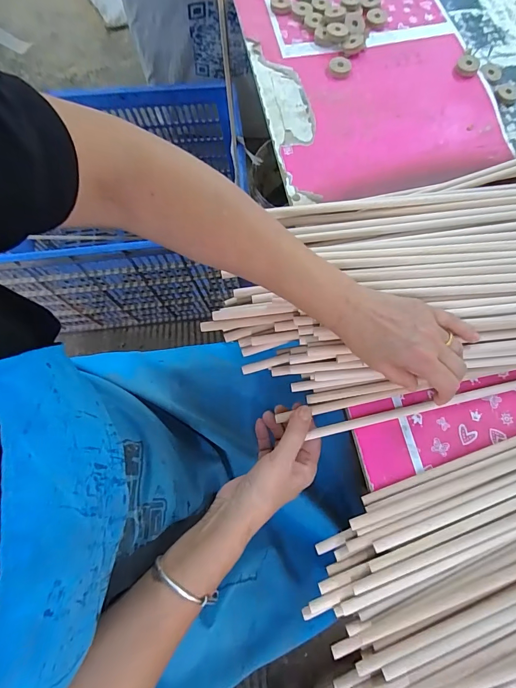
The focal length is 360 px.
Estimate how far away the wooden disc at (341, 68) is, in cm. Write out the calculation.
Edge pixels: (328, 67), (352, 67)
True size ~ 3.8 cm
Size in pixels = 352 - 328 = 24 px
Distance = focal length * true size / size in pixels = 360 * 3.8 / 24 = 57.0 cm
